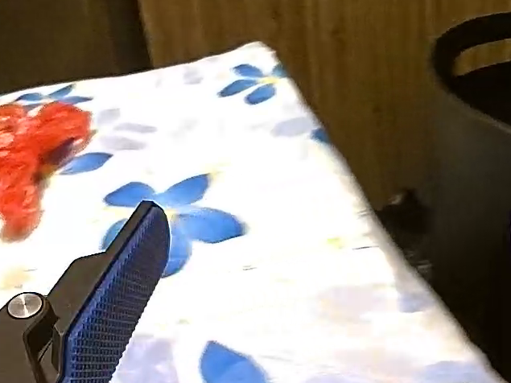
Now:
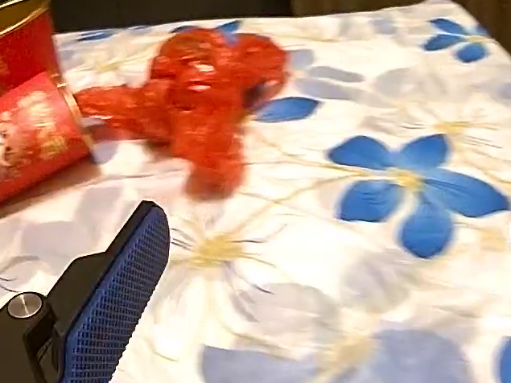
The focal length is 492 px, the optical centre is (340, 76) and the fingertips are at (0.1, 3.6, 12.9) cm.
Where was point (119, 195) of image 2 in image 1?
out of view
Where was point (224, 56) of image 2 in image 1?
[23, 125]
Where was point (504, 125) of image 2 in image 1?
[268, 161]
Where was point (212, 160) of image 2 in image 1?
[10, 211]
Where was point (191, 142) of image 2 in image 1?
out of view
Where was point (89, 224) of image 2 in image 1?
out of view
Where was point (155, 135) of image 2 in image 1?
out of view
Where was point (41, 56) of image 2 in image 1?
out of view
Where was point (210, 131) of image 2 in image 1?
[8, 187]
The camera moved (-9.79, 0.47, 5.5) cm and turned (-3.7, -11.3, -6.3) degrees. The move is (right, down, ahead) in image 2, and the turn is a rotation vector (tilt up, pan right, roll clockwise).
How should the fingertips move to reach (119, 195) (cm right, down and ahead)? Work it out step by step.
In image 1: out of view, so can't triangulate
Estimated depth ≈ 24.4 cm
Right of the camera ≈ -12.1 cm
Down from the camera ≈ 6.5 cm
Offset = (right, down, depth) - fingertips = (-12.1, 6.5, 24.4) - (0.1, 3.6, 12.9) = (-12.2, 2.9, 11.5) cm
Between the fingers? no
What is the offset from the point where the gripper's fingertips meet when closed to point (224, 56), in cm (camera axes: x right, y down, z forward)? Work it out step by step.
In image 1: (23, 125)
Lens distortion: too large to triangulate
Estimated depth ≈ 28.4 cm
Right of the camera = (x - centre x) × depth / focal length = (224 - 340) × 28.4 / 492 = -6.7 cm
Down from the camera = (y - centre y) × depth / focal length = (56 - 76) × 28.4 / 492 = -1.2 cm
Offset = (right, down, depth) - fingertips = (-6.7, -1.2, 28.4) - (0.1, 3.6, 12.9) = (-6.8, -4.8, 15.5) cm
Between the fingers? no
